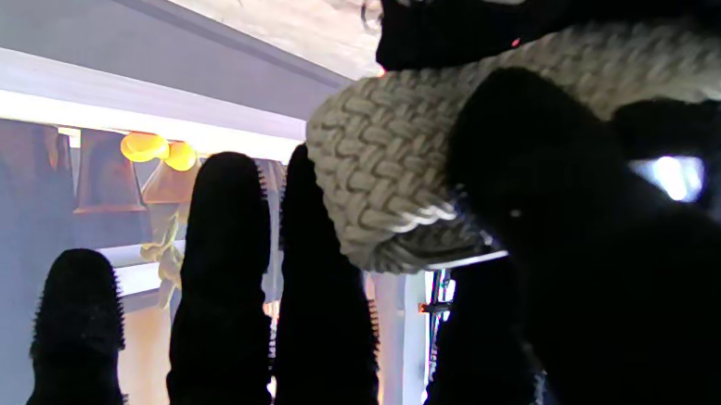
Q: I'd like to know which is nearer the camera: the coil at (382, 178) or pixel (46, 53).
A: The coil at (382, 178) is nearer.
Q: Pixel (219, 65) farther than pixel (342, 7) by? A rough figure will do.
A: It's 104 mm deeper.
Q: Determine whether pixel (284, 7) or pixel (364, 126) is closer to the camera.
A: Going with pixel (364, 126).
